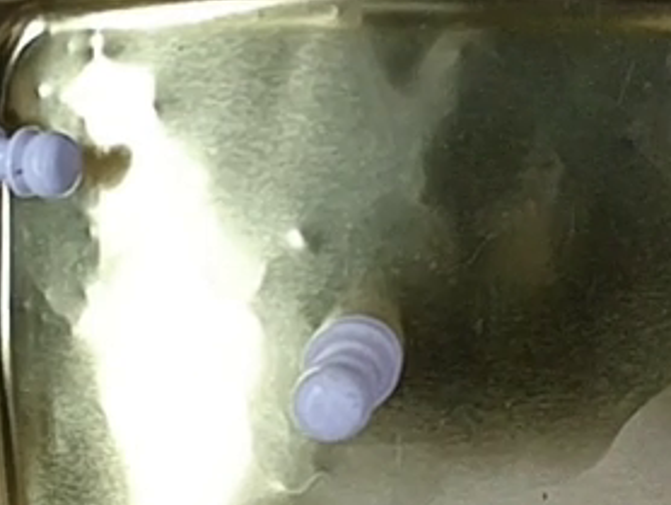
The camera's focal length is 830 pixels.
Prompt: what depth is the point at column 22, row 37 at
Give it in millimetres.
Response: 141 millimetres or so.

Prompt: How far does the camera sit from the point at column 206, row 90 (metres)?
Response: 0.139 metres.

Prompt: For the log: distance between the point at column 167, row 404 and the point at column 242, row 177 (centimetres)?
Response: Roughly 4.4 centimetres.

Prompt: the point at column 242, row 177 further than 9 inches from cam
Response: No

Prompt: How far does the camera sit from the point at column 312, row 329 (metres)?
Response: It's roughly 0.141 metres from the lens.

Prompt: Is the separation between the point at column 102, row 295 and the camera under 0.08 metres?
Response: No

